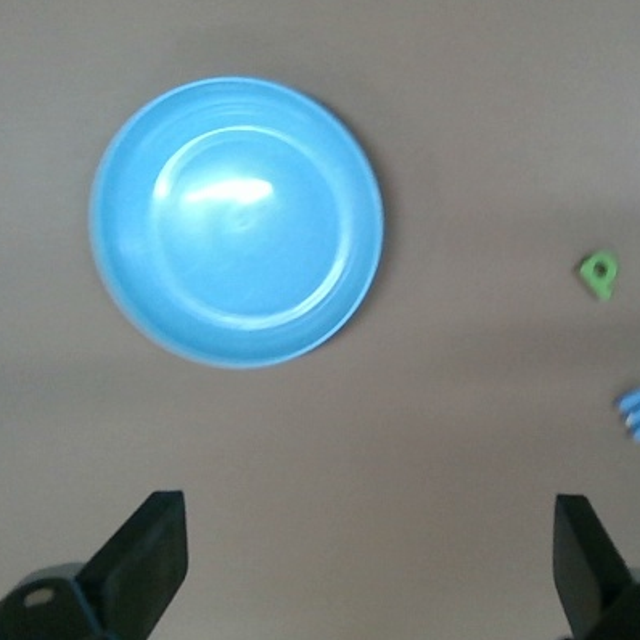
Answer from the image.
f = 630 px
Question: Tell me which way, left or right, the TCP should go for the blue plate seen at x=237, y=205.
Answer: left

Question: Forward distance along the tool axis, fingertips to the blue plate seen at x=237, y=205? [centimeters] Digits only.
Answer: 29.0

